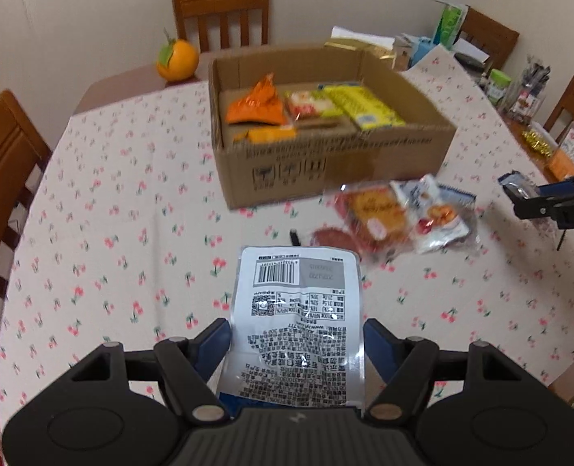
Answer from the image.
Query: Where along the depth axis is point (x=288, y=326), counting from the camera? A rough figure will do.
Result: 14 cm
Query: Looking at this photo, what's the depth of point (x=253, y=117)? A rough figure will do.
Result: 35 cm
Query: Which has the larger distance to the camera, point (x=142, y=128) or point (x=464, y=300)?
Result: point (x=142, y=128)
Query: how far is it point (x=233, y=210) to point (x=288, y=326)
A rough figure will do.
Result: 19 cm
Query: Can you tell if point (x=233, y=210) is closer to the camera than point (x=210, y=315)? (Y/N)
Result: N
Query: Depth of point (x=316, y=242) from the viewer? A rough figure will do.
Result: 28 cm
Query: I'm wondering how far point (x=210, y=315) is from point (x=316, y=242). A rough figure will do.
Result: 11 cm
